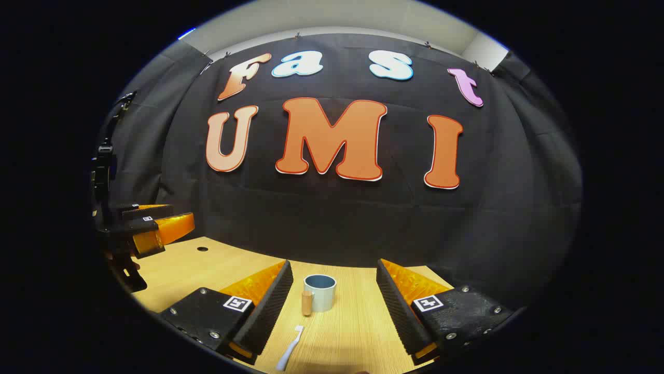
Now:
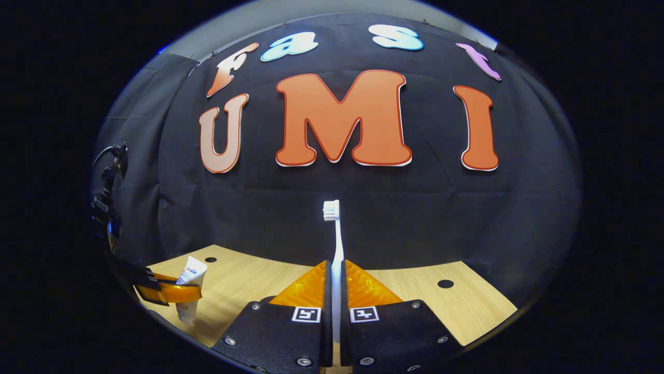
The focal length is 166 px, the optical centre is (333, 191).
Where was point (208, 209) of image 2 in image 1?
[205, 202]
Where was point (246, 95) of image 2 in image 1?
[255, 107]
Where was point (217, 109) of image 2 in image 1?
[227, 114]
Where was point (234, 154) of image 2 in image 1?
[239, 157]
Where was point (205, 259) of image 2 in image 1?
[197, 248]
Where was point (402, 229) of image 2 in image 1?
[371, 231]
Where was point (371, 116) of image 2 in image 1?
[354, 139]
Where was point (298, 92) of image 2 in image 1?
[300, 114]
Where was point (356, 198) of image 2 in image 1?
[336, 203]
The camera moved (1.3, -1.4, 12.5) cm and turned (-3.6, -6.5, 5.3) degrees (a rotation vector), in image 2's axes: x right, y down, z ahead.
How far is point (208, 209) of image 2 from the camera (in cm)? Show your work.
In image 1: (205, 202)
Lens distortion: too large to triangulate
Depth ≈ 58.2 cm
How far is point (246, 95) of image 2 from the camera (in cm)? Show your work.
In image 1: (255, 107)
Lens distortion: too large to triangulate
Depth ≈ 42.7 cm
